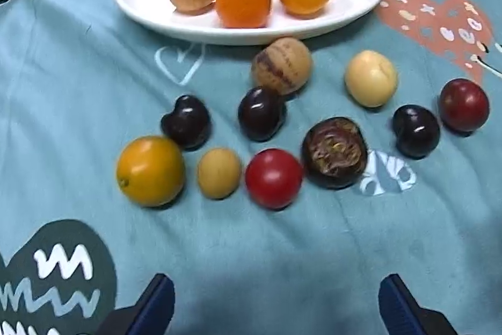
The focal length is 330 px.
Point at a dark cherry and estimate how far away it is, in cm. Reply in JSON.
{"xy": [187, 124], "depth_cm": 18.6}
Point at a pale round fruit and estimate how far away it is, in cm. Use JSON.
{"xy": [372, 76], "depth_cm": 19.7}
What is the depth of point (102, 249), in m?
0.168
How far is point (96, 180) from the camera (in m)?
0.185
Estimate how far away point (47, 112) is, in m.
0.203
